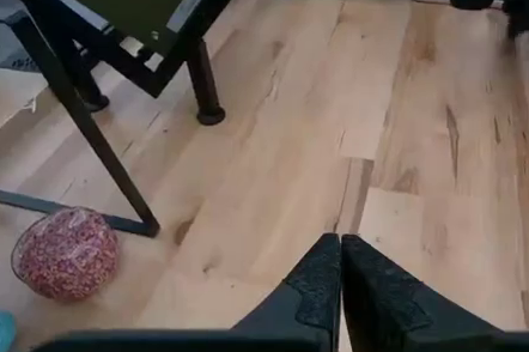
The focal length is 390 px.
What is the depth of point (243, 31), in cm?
50.9
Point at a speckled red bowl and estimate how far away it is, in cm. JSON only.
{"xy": [66, 253], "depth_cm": 25.3}
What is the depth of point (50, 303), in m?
0.275
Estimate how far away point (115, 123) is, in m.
0.401
